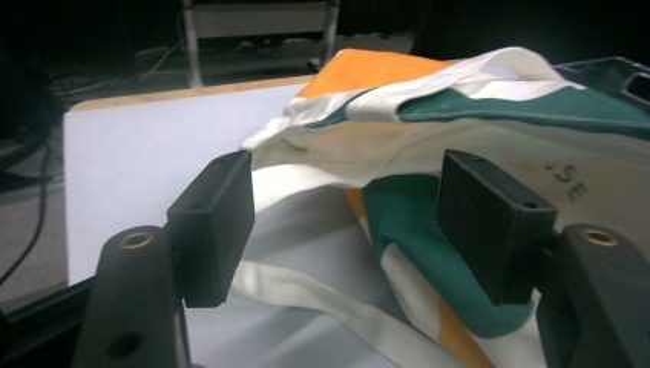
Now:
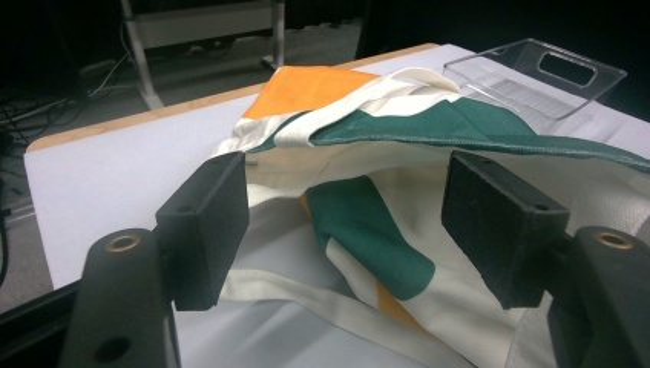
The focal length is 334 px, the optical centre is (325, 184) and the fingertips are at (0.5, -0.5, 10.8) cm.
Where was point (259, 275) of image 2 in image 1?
[295, 277]
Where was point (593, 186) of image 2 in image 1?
out of view
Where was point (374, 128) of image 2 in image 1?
[479, 108]
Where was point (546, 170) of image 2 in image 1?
out of view
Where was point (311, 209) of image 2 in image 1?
[368, 207]
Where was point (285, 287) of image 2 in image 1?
[322, 295]
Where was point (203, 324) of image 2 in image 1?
[223, 324]
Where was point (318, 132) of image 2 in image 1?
[405, 105]
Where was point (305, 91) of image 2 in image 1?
[371, 74]
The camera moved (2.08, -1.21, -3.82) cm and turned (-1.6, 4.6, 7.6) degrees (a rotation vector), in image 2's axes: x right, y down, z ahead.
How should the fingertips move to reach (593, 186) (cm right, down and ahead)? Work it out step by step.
Match in image 1: out of view, so can't triangulate
Depth ≈ 12.9 cm
Right of the camera ≈ 10.5 cm
Down from the camera ≈ 0.1 cm
Offset = (right, down, depth) - fingertips = (10.5, 0.1, 12.9) - (0.5, -0.5, 10.8) = (10.0, 0.6, 2.1) cm
If I closed now, would that point be between the fingertips? no
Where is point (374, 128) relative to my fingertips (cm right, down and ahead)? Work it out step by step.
Match in image 1: (479, 108)
Lens distortion: small
Without the rotation = (479, 108) rotated by (1.6, -4.6, -7.6) degrees = (437, 83)
Disparity in x = 437 - 374 = 63 px
Pixels from centre = 437 - 325 = 112 px
Depth = (focal length * move right - pixels from centre * move ahead) / disparity = (334 * 2.08 - 112 * (-3.82)) / 63 = (694.72 - (-427.84)) / 63 = 1122.56 / 63 = 17.8 cm
Right of the camera = (x - centre x) * depth / focal length = (374 - 325) * 17.8 / 334 = 2.6 cm
Down from the camera = (y - centre y) * depth / focal length = (128 - 184) * 17.8 / 334 = -3.0 cm
Offset = (right, down, depth) - fingertips = (2.6, -3.0, 17.8) - (0.5, -0.5, 10.8) = (2.1, -2.5, 7.0) cm
If I closed now, would that point be between the fingertips? no
